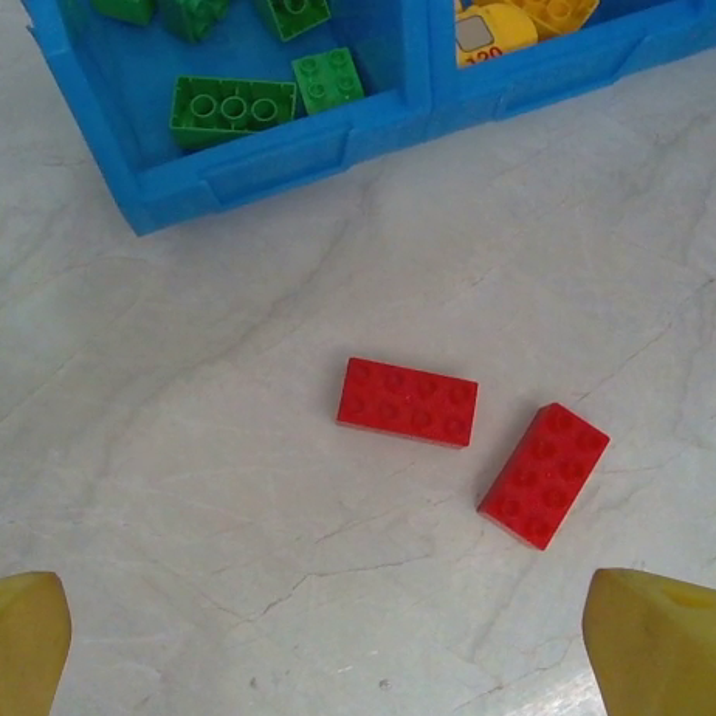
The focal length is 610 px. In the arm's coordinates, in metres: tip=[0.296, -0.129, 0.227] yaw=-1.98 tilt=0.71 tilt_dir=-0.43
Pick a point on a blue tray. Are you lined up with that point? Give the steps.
Blue tray: pixel (619, 39)
Spot straight below the gripper: (315, 554)
Gap right in the picture ~ 0.149 m
Gap up in the picture ~ 0.240 m
Picture right, in the arm's axes = (cos(yaw), sin(yaw)) = (cos(-1.98), sin(-1.98)) = (-0.398, -0.917)
Picture up, in the arm's axes = (-sin(yaw), cos(yaw)) = (0.917, -0.398)
Move = gap right * picture right + gap up * picture up = 0.149 * (-0.398, -0.917) + 0.240 * (0.917, -0.398) = (0.161, -0.232) m
New position = tip + move = (0.296, -0.129) + (0.161, -0.232) = (0.457, -0.361) m
Length of the move = sqrt(0.161**2 + (-0.232)**2) = 0.282 m
Lined up (within 0.02 m)? 0.282 >= 0.02, so no
